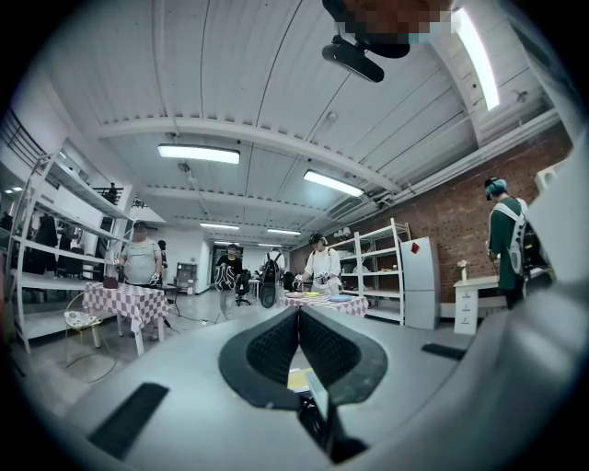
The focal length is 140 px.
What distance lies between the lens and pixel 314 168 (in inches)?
93.33

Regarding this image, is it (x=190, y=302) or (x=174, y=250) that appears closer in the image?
(x=190, y=302)

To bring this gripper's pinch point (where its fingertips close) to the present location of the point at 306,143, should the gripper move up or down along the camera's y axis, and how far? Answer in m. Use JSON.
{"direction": "up", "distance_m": 1.425}

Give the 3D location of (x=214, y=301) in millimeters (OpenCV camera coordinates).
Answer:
(-2657, 2049, 3872)

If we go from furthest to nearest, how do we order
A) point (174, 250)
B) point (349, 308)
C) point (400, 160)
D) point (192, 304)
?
point (174, 250) > point (192, 304) > point (400, 160) > point (349, 308)

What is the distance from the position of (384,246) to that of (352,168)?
6.825 ft

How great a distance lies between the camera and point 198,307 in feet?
9.912

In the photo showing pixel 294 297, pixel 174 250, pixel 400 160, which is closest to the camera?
pixel 294 297

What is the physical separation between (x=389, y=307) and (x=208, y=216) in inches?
228.63

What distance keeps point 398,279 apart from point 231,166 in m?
4.086

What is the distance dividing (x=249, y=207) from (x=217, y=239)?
2430 mm

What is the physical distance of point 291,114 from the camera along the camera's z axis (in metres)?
1.365

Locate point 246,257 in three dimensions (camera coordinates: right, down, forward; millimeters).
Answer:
(-2031, 765, 5304)

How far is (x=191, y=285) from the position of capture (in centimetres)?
445.1

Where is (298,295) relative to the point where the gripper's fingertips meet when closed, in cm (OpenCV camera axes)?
(0.8, 63.6, 146.9)

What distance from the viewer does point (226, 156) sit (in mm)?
1547

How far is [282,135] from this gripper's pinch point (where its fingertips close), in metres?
2.115

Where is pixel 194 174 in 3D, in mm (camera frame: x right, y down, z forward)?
(-2074, -1290, 2287)

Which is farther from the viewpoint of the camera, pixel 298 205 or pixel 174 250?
pixel 174 250

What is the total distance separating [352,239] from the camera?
3.282 meters

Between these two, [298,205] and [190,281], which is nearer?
[298,205]

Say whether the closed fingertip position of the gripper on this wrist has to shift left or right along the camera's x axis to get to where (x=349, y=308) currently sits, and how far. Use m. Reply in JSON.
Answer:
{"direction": "right", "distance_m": 0.468}

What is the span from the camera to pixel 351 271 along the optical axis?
3490 mm

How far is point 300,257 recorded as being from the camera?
580.1cm

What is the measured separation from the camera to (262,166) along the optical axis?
2290 millimetres

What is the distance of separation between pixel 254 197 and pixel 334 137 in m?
2.324

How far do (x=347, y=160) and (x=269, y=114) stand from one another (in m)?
1.374
